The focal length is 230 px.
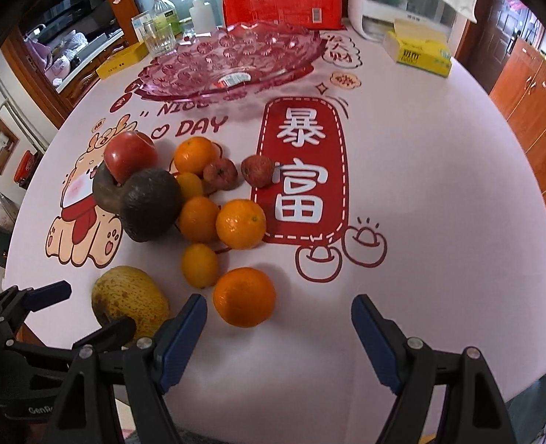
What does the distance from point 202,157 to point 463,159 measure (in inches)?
13.02

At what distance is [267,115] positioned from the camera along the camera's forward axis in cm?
26.3

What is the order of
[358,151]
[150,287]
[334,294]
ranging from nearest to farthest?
1. [150,287]
2. [334,294]
3. [358,151]

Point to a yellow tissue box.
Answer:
(418, 52)

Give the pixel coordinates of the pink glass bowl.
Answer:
(234, 56)

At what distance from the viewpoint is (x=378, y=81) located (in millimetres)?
289

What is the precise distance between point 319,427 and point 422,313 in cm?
13.5

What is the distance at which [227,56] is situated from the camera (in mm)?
326

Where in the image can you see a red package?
[282, 4]

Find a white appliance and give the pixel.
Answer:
(407,4)

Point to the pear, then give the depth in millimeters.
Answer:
[129,301], 131 millimeters

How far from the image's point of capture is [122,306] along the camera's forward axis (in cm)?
12.6

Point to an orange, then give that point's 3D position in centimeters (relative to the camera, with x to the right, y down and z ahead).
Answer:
(244,291), at (-2.0, 4.7, 14.5)

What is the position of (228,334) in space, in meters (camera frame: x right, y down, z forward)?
(-0.037, 0.092, 0.166)

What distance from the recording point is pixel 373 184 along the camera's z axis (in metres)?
0.21

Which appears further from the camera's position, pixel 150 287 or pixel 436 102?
pixel 436 102

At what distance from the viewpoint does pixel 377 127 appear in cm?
24.3

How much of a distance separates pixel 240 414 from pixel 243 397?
1.9cm

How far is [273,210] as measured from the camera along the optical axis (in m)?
0.21

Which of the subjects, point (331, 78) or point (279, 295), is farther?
point (331, 78)

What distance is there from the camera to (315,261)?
0.18 metres

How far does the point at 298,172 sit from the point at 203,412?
0.25 meters

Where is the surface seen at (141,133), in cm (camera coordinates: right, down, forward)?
(-15.4, -10.5, 21.7)
